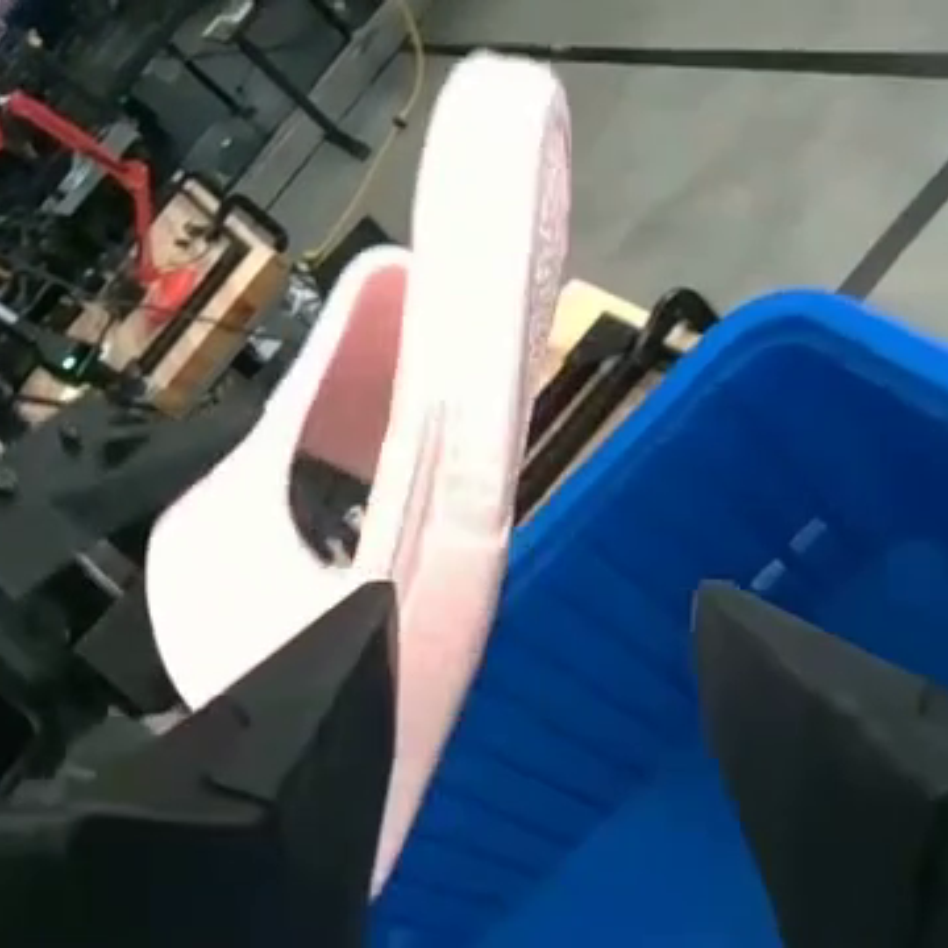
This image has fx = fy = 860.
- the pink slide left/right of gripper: left
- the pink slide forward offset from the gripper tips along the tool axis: 0.04 m
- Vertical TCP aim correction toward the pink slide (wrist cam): up
